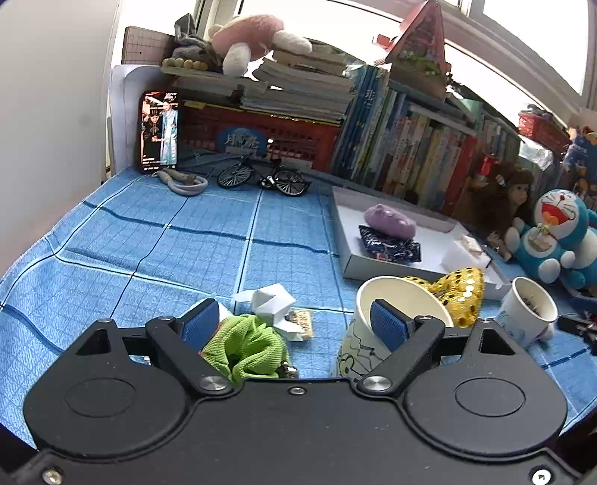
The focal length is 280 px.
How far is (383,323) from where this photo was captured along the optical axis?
4.72 inches

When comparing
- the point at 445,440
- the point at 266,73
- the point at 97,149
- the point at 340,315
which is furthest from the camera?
the point at 266,73

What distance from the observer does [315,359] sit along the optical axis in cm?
22.7

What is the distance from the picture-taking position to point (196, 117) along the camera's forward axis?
0.52 metres

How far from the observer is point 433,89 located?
55.0 cm

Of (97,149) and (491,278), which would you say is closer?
(97,149)

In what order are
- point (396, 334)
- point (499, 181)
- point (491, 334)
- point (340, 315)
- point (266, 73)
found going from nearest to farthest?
point (491, 334)
point (396, 334)
point (340, 315)
point (266, 73)
point (499, 181)

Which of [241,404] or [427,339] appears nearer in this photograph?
[241,404]

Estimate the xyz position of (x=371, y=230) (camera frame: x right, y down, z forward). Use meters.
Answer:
(0.110, -0.009, 0.402)

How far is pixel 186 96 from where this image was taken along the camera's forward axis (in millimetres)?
483

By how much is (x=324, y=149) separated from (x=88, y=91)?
454 mm

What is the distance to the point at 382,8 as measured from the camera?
0.56 meters

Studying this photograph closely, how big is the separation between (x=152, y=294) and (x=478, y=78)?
100.0 cm

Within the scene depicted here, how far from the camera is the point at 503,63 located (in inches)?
22.91

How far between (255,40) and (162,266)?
453mm

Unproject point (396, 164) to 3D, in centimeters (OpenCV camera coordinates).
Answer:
(24.1, -17.3, 63.5)

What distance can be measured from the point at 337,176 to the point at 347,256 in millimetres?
325

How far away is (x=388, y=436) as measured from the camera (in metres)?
0.04

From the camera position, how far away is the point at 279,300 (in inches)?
9.31

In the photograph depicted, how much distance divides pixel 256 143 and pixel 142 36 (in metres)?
0.33

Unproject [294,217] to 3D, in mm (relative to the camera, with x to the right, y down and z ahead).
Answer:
(-3, -28, 430)

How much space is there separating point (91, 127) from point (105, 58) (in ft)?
0.34

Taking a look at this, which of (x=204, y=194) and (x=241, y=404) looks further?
(x=204, y=194)
